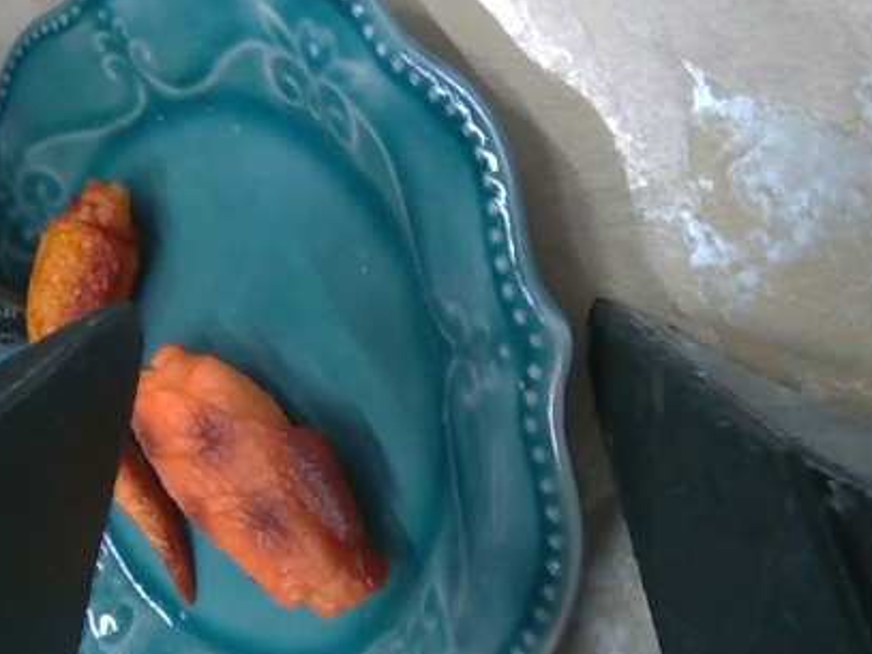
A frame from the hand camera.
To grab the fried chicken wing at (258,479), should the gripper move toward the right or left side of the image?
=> Left
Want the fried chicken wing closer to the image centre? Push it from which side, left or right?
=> Left
